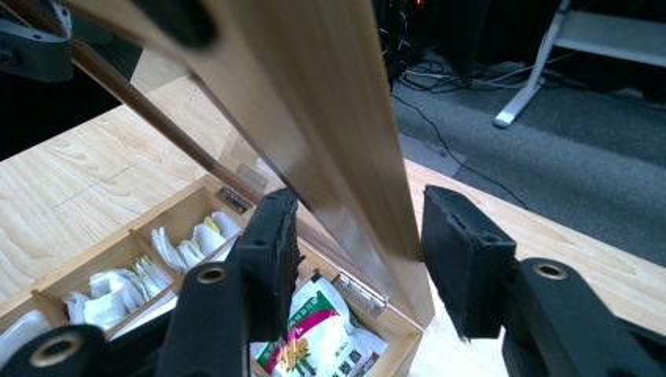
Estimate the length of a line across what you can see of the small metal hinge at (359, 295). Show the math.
Real size ≈ 3.7 cm
Opposite edges: (335, 279), (382, 310)
Apparent size = √((382 − 335)² + (310 − 279)²) = 56 px
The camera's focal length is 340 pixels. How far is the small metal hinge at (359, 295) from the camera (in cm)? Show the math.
Distance from the camera = focal length × real size / apparent size = 340 × 3.7 / 56 = 22.5 cm
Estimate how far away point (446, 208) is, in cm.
8.7
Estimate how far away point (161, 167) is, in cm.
44.1
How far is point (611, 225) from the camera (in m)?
1.149
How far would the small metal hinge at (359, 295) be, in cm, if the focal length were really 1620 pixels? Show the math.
Distance from the camera = focal length × real size / apparent size = 1620 × 3.7 / 56 = 107.0 cm
